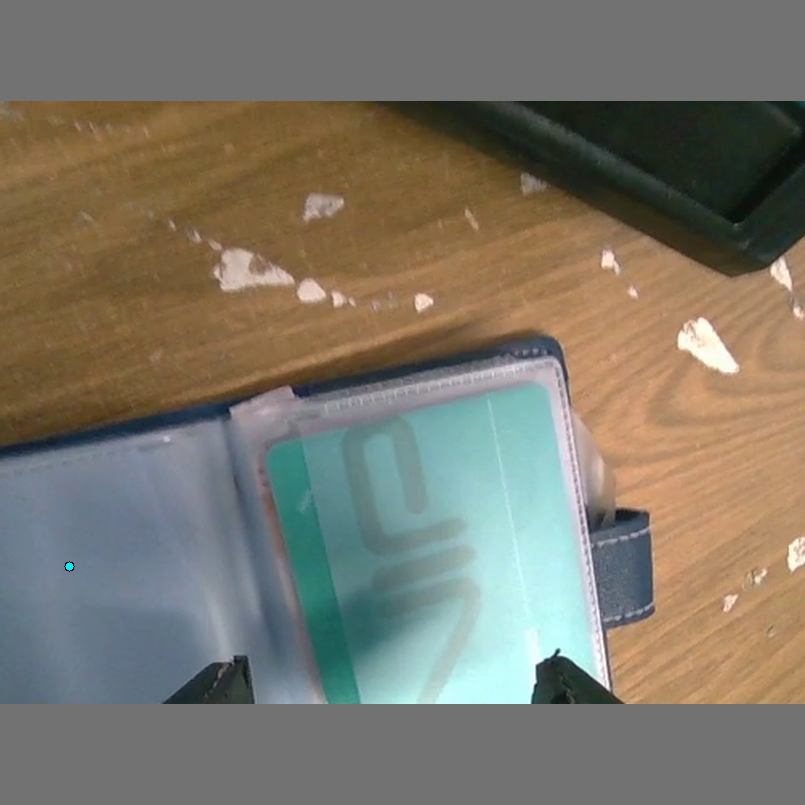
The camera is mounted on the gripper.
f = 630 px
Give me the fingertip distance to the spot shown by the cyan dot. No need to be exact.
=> 2 inches
